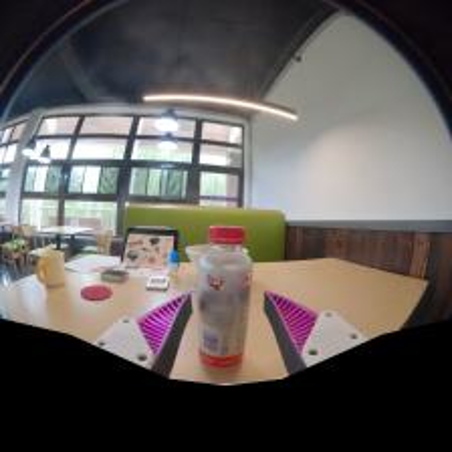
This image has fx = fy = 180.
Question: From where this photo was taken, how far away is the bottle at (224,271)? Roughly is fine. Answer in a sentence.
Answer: From the viewpoint of this photo, the bottle at (224,271) is 16 cm away.

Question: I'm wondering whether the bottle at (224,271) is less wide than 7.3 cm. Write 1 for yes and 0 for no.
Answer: 1

